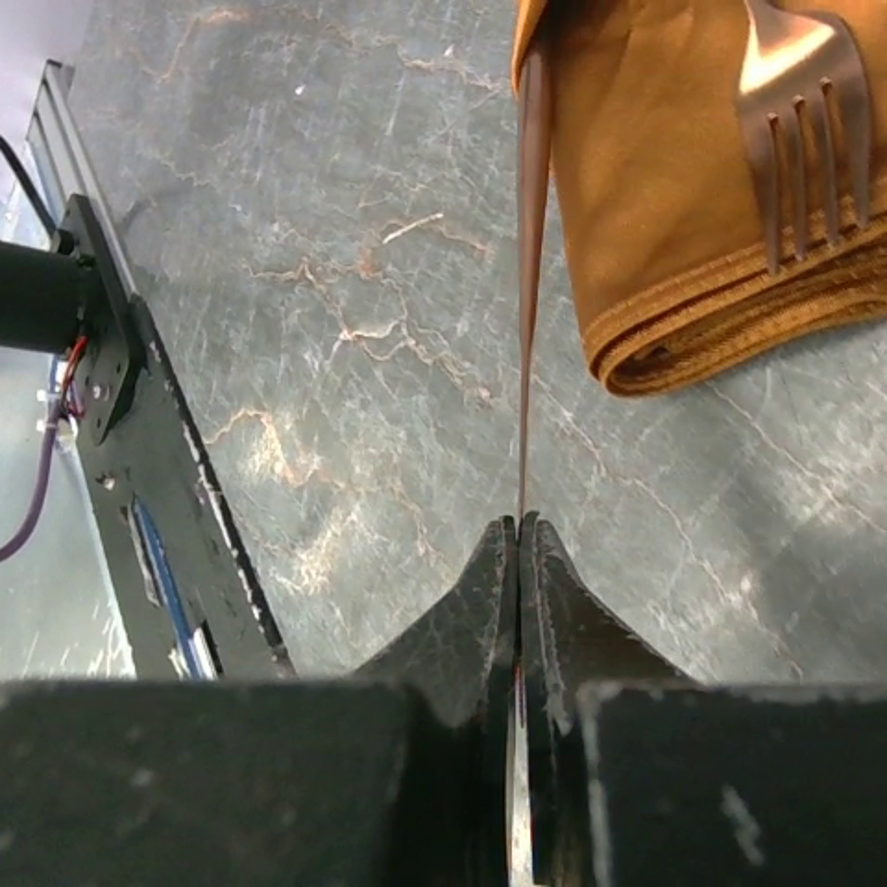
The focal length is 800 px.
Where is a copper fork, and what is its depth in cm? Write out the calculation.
Location: (802, 72)
Opposite edges: (743, 140), (868, 116)
Apparent size = √((868 - 743)² + (140 - 116)²) = 127 px
Physical size ≈ 2.4 cm
Depth = focal length · physical size / apparent size = 800 · 2.4 / 127 = 15.1 cm
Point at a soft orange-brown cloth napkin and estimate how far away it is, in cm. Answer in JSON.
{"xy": [682, 305], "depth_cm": 16.4}
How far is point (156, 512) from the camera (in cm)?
41.0
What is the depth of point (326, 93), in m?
0.32
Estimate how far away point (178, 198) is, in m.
0.43
